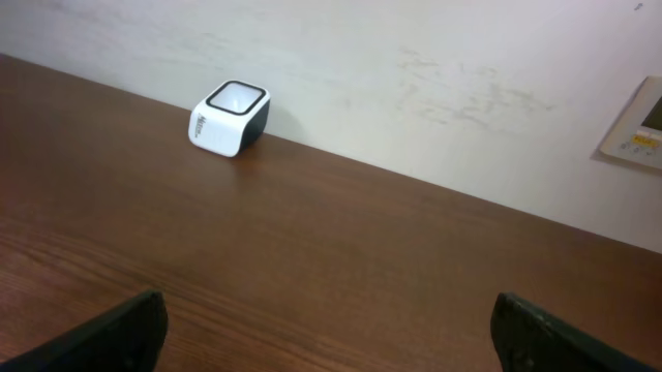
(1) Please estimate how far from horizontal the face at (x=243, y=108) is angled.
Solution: roughly 17 degrees
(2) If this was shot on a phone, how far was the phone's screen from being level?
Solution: roughly 62 degrees
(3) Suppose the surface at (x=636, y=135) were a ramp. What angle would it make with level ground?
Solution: roughly 88 degrees
